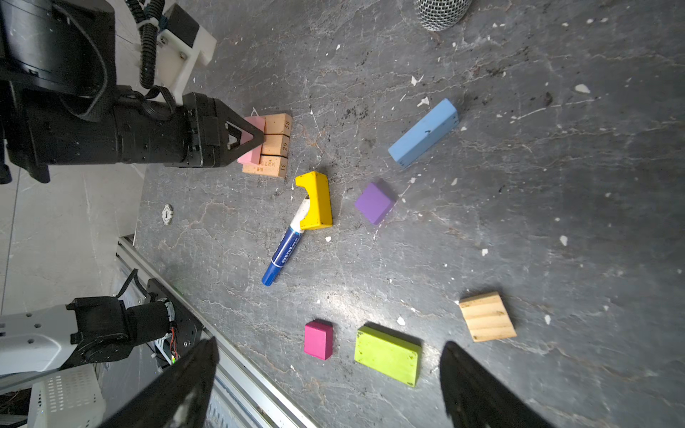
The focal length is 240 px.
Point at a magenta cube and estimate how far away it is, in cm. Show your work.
Location: (317, 332)
Endpoints: (304, 339), (332, 341)
Apparent size = sqrt((332 - 304)^2 + (341 - 339)^2) = 28 px
Actual size ≈ 3.3 cm
Distance = focal length * actual size / apparent size = 240 * 3.3 / 28 = 28.3 cm
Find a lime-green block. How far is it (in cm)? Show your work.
Location: (384, 352)
Endpoints: (356, 343), (417, 367)
Apparent size = sqrt((417 - 356)^2 + (367 - 343)^2) = 66 px
Actual size ≈ 5.9 cm
Distance = focal length * actual size / apparent size = 240 * 5.9 / 66 = 21.5 cm
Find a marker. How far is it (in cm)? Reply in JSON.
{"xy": [293, 234], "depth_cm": 29.1}
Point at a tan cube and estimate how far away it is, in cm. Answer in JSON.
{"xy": [279, 122], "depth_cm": 31.8}
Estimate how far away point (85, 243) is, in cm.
59.0
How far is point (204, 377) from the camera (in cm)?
8.0
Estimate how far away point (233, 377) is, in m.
0.360
